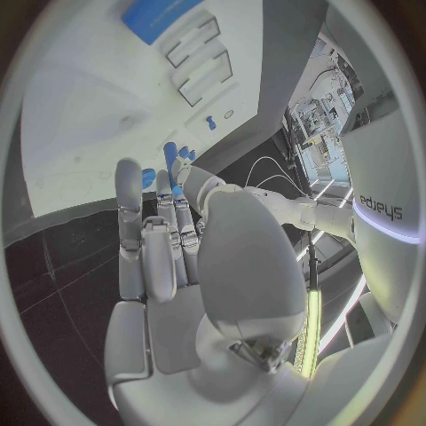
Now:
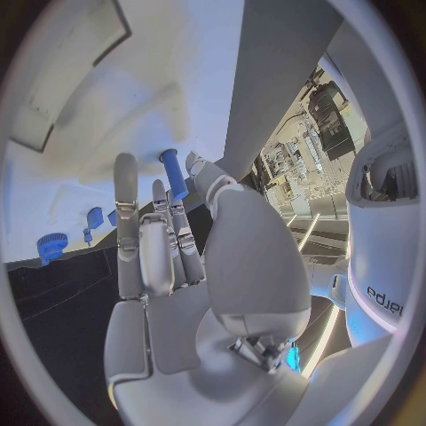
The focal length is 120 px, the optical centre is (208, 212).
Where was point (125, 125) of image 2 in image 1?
[214, 100]
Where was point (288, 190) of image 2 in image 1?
[325, 151]
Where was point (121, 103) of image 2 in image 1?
[215, 91]
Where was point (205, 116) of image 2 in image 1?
[246, 92]
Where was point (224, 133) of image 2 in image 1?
[257, 99]
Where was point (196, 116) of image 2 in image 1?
[242, 93]
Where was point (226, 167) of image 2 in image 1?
[260, 123]
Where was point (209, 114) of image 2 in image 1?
[248, 91]
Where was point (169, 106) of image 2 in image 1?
[231, 91]
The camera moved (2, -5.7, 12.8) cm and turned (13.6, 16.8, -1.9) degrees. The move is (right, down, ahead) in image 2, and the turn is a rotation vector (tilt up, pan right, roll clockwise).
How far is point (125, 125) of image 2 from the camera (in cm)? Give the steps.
Same point in image 1: (214, 100)
Lens distortion: too large to triangulate
Depth ≈ 6.5 cm
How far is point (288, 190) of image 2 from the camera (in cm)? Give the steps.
Same point in image 1: (325, 151)
Lens distortion: too large to triangulate
Depth ≈ 304.4 cm
